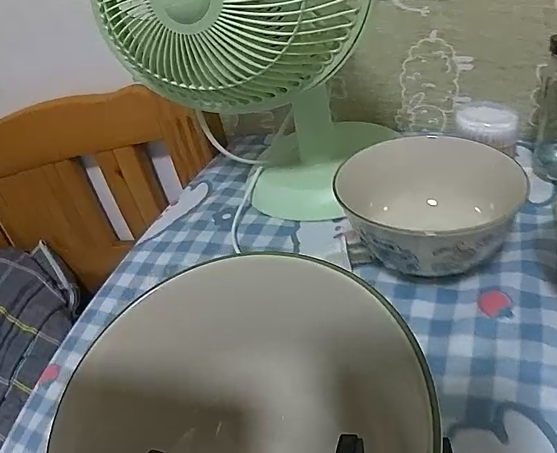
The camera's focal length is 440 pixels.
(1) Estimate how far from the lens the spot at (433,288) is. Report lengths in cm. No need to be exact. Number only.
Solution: 29
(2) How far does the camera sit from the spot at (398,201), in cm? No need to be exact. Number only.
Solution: 32
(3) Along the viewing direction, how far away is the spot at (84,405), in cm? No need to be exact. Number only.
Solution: 14
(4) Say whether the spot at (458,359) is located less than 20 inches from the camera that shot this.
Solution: yes
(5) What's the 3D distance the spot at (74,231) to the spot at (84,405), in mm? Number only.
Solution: 776
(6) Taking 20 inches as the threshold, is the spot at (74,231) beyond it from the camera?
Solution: yes
